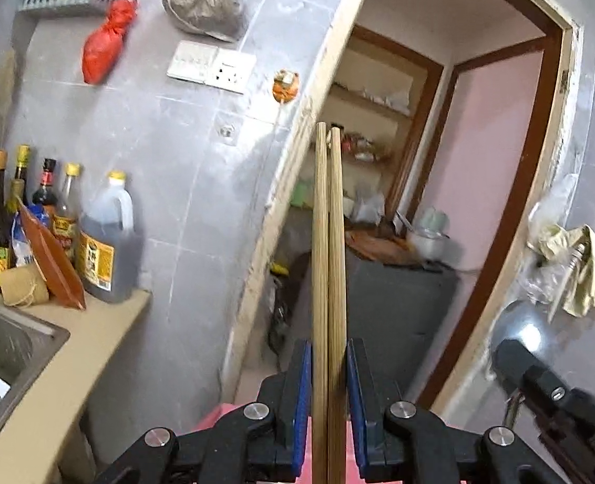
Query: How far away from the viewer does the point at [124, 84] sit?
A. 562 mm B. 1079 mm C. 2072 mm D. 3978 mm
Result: A
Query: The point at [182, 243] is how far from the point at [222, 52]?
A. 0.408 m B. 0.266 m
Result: A
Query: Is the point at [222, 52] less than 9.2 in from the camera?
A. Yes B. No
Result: B
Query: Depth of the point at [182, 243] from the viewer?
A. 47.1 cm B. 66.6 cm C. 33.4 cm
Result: B
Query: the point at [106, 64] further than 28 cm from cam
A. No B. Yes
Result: B
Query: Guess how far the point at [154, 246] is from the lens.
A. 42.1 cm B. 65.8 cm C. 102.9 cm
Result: B
